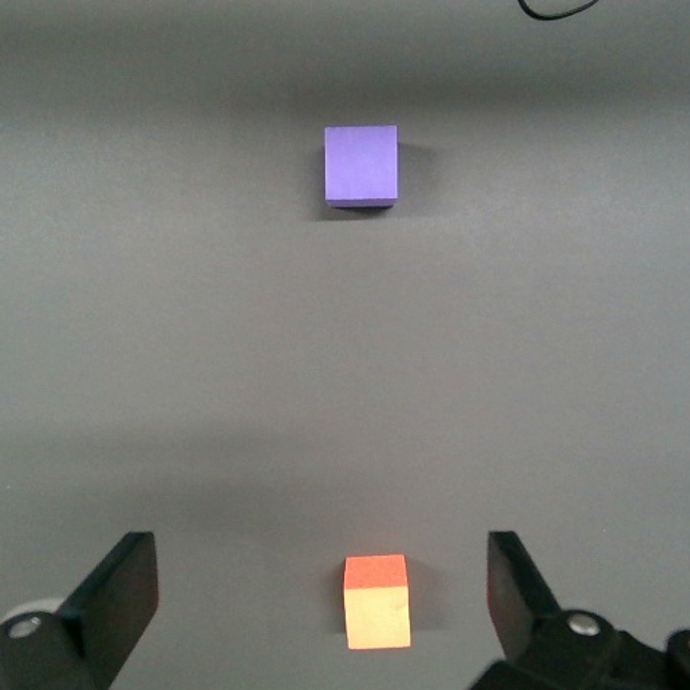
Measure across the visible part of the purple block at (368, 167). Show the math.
Actual size ≈ 6.3 cm
Edge pixels: (324, 167), (398, 167)
Apparent size = 398 - 324 = 74 px
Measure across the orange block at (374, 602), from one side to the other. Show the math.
Actual size ≈ 6.1 cm
Edge pixels: (343, 603), (408, 601)
Apparent size = √((408 - 343)² + (603 - 601)²) = 65 px
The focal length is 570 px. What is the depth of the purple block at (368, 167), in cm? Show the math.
Depth = focal length · actual size / apparent size = 570 · 6.3 / 74 = 48.5 cm
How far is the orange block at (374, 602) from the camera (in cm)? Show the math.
Depth = focal length · actual size / apparent size = 570 · 6.1 / 65 = 53.5 cm
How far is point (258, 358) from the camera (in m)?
0.56
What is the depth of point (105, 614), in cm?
12.1
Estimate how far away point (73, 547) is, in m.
0.59
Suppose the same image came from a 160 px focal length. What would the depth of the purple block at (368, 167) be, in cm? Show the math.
Depth = focal length · actual size / apparent size = 160 · 6.3 / 74 = 13.6 cm
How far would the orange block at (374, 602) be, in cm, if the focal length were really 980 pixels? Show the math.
Depth = focal length · actual size / apparent size = 980 · 6.1 / 65 = 92.0 cm
